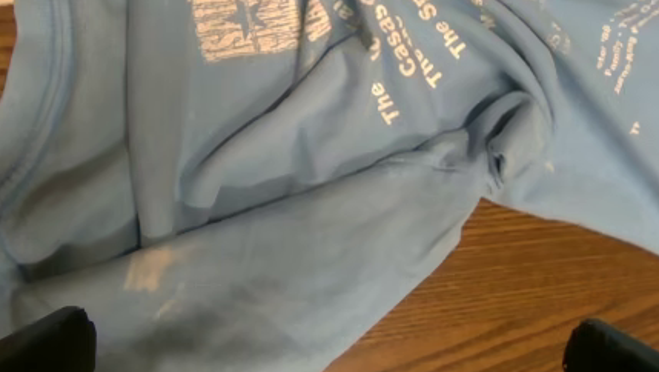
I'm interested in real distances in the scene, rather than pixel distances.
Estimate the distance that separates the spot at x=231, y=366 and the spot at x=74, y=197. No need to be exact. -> 10 cm
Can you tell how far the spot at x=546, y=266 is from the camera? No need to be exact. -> 29 cm
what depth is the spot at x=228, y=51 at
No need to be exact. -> 22 cm
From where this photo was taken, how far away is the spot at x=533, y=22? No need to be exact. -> 26 cm
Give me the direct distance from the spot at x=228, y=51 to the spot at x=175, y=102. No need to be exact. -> 3 cm
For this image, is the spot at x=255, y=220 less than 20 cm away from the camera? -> No
